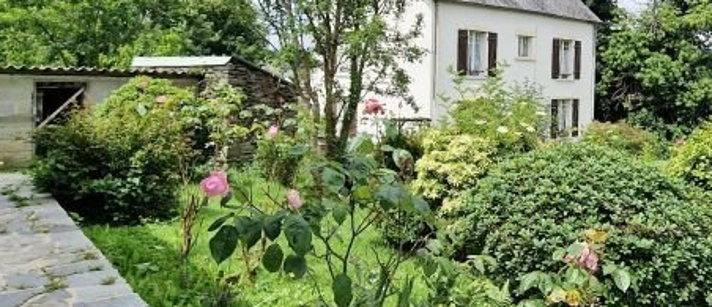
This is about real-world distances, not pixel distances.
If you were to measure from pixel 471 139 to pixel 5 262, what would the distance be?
15.8 feet

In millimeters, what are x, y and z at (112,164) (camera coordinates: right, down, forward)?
(-2790, 92, 8574)

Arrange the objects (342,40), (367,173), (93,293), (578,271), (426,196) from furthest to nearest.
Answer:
(342,40), (426,196), (93,293), (578,271), (367,173)

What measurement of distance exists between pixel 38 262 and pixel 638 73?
22588mm

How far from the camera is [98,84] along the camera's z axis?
14626 millimetres

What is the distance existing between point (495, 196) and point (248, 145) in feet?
31.1

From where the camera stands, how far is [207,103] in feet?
43.9

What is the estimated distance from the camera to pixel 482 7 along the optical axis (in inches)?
758

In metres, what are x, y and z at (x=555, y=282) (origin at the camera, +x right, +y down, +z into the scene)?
(1.05, 0.68, 3.37)

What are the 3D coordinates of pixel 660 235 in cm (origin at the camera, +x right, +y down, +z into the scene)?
(246, 68, 501)

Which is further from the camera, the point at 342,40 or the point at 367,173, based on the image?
the point at 342,40

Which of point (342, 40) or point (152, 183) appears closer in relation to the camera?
point (152, 183)

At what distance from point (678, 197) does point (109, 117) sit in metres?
7.52

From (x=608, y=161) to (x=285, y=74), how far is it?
26.3ft

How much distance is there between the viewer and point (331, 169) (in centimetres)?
256

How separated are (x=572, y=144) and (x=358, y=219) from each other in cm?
276

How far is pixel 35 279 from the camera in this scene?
5.06m

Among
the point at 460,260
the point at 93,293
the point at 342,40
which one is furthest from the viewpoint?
the point at 342,40

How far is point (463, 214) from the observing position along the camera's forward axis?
661cm

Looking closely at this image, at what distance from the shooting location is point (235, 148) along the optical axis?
14442 mm

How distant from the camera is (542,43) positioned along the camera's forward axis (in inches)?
850

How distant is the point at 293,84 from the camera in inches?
497

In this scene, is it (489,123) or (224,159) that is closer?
(489,123)
